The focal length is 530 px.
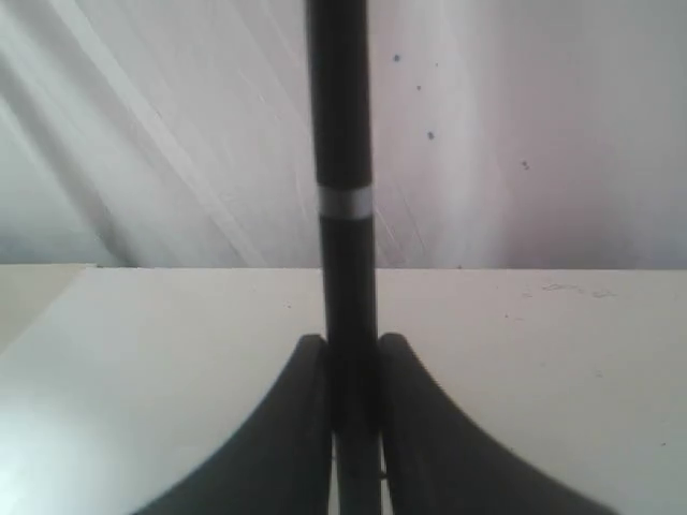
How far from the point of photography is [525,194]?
0.65m

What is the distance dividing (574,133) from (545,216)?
0.12 m

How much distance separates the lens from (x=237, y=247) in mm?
1067

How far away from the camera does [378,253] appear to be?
86.7cm

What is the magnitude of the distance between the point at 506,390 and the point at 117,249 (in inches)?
44.32

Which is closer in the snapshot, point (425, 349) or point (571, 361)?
point (571, 361)

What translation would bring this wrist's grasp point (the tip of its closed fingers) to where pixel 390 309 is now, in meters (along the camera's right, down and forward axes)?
(0.058, 0.059, 0.539)

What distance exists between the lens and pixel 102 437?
72.4 cm

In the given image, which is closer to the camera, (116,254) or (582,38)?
(582,38)

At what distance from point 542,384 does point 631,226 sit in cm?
23.8

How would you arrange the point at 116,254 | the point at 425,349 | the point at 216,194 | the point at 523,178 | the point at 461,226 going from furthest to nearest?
the point at 116,254, the point at 216,194, the point at 461,226, the point at 523,178, the point at 425,349

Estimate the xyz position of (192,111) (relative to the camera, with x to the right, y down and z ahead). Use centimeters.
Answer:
(-23.7, -19.7, 84.2)

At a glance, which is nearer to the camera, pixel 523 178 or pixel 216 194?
pixel 523 178

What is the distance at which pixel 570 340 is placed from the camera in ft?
1.68

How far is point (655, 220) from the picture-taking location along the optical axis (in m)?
0.59

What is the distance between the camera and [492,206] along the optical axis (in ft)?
2.25

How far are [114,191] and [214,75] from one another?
519mm

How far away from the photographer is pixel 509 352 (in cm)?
53.4

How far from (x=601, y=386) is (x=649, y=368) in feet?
0.14

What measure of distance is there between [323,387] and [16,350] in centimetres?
117.5

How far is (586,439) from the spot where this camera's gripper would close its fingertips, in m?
0.40

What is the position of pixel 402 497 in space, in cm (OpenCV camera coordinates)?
(0.9, 4.0, 8.0)

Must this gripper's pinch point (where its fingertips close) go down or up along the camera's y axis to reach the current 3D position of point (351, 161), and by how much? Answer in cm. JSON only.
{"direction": "up", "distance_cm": 4.6}

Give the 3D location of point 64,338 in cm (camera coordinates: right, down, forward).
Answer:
(-52.1, 19.4, 100.2)

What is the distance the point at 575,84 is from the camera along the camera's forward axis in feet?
1.74

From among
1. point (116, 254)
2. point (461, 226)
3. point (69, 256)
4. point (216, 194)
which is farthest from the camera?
point (69, 256)

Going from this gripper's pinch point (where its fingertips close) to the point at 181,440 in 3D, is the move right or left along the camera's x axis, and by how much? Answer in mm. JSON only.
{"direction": "left", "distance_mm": 197}
